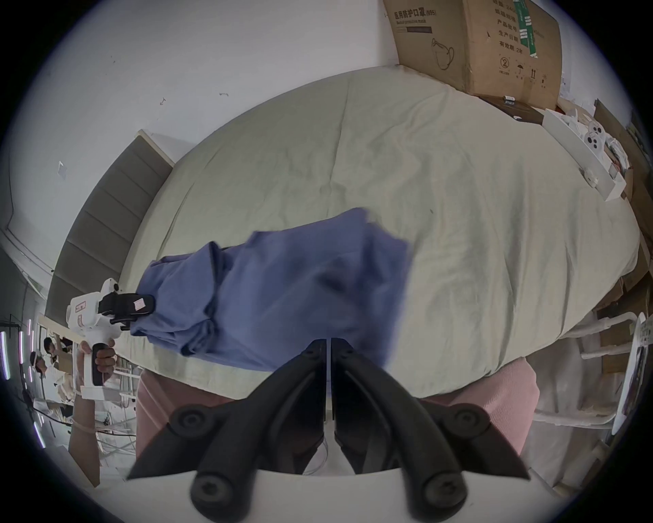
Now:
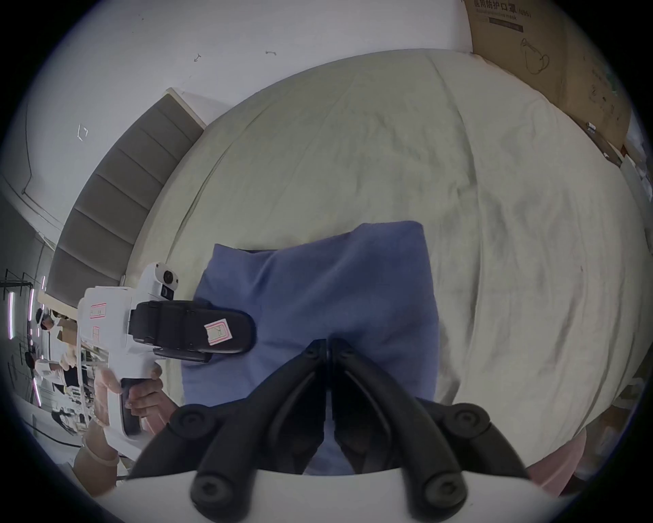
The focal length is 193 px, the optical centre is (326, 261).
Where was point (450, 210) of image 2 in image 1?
[310, 203]
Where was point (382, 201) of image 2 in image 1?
[274, 207]
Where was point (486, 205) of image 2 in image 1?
[336, 193]
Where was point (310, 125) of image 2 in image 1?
[245, 163]
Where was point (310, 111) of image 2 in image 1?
[247, 150]
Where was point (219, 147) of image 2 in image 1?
[186, 184]
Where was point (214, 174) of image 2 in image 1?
[183, 207]
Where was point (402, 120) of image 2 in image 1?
[300, 149]
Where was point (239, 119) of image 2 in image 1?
[200, 159]
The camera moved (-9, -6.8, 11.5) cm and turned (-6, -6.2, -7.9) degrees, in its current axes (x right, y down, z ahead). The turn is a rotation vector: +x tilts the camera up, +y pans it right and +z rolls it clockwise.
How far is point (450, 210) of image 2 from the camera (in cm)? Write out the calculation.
In image 1: (310, 203)
Lens distortion: too large to triangulate
Estimated depth ≈ 14.5 cm
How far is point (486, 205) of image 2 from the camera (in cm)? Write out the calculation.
In image 1: (336, 193)
Lens distortion: too large to triangulate
Estimated depth ≈ 13.3 cm
